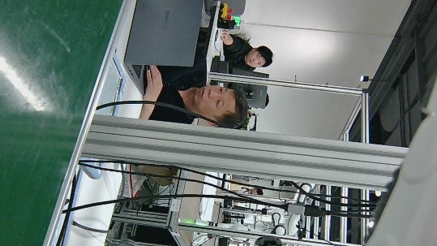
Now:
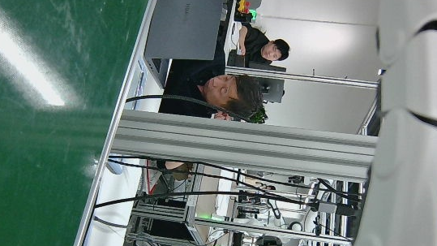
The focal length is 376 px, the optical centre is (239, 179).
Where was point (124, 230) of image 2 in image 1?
[104, 235]
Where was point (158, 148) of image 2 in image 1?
[132, 152]
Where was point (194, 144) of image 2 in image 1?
[168, 148]
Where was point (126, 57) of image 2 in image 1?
[97, 64]
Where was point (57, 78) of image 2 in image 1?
[25, 84]
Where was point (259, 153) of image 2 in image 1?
[230, 157]
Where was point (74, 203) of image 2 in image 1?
[43, 205]
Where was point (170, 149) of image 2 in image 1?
[144, 154]
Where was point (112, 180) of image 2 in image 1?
[91, 185]
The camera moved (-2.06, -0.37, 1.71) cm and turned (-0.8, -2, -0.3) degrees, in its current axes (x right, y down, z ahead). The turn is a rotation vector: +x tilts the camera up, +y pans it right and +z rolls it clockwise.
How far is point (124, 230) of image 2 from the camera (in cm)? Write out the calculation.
Same point in image 1: (104, 235)
Lens distortion: small
Without the rotation = (104, 235) rotated by (0.8, 2, 0.3) degrees = (119, 228)
Shift in x = 119 − 124 = -5 px, too small to triangulate
Depth ≈ 117.5 cm
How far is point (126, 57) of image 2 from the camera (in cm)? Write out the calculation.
Same point in image 1: (97, 64)
Lens distortion: small
Without the rotation = (97, 64) rotated by (0.8, 2, 0.3) degrees = (112, 59)
Shift in x = 112 − 126 = -14 px
Pixels from centre = 112 − 239 = -127 px
Depth = (focal length × move right − pixels from centre × move ahead) / shift = (376 × (-2.06) − (-127) × 1.71) / (-14) = (-774.56 − (-217.17)) / (-14) = -557.39 / (-14) = 39.8 cm
